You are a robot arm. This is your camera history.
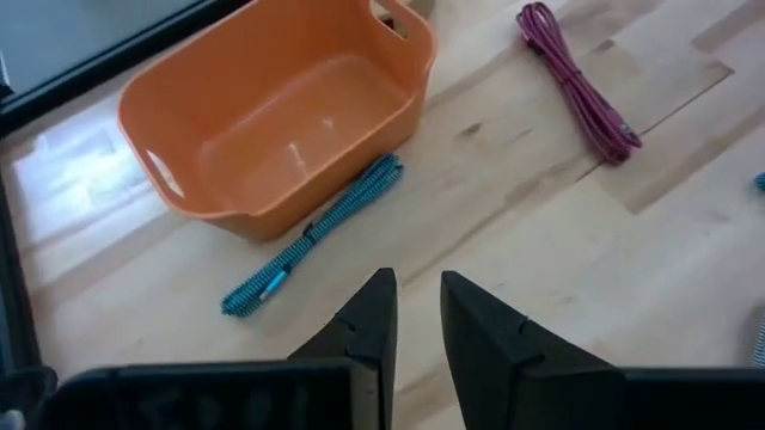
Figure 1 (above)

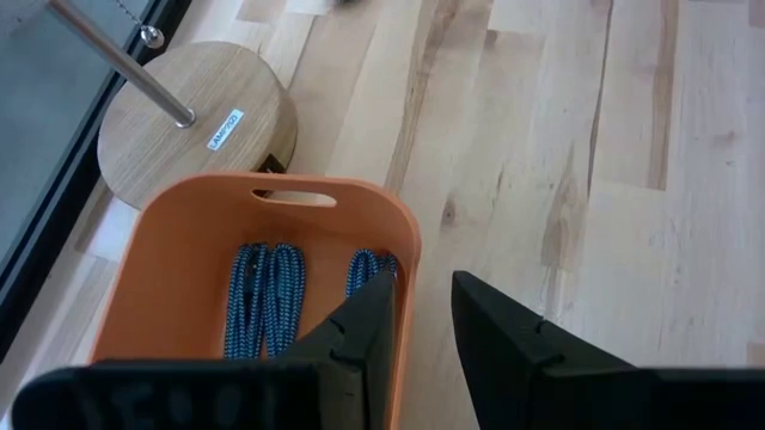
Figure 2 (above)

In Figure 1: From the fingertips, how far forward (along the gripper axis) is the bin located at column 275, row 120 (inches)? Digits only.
9.9

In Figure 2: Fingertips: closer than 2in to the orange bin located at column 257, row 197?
no

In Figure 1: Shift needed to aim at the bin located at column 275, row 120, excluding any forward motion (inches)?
left: 4.3 / up: 0.8

